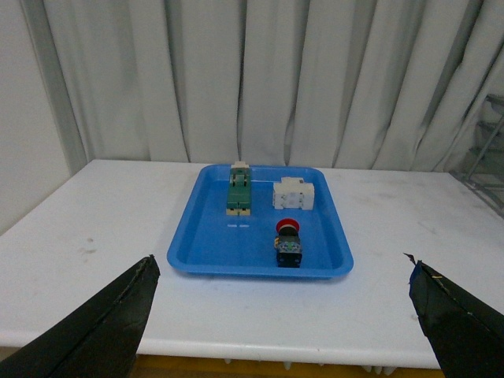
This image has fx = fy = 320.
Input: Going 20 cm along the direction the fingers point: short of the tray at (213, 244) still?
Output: yes
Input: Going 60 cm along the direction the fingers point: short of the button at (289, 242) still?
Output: no
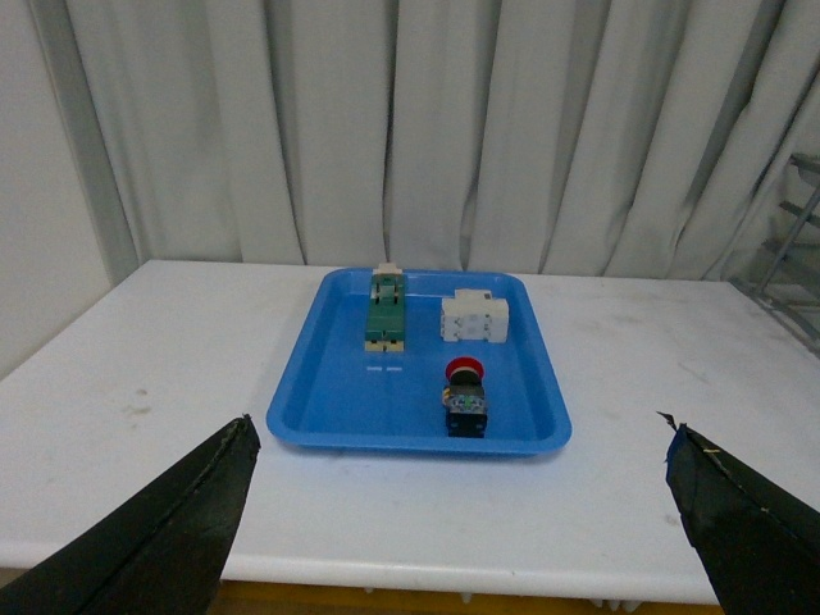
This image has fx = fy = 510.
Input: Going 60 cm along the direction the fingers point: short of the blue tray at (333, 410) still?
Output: no
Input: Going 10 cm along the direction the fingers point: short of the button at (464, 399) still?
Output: yes
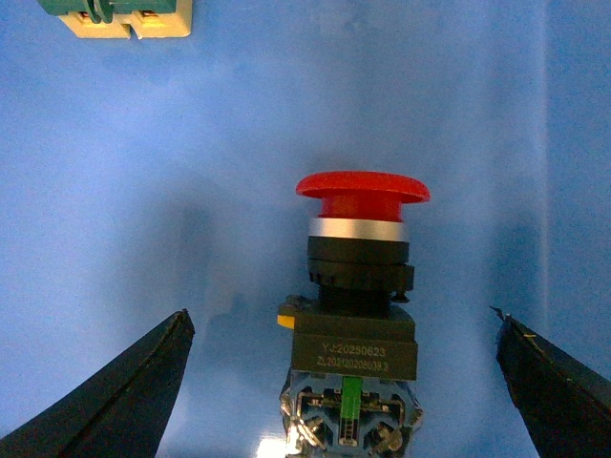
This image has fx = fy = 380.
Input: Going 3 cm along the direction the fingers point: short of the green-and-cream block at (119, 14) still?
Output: yes
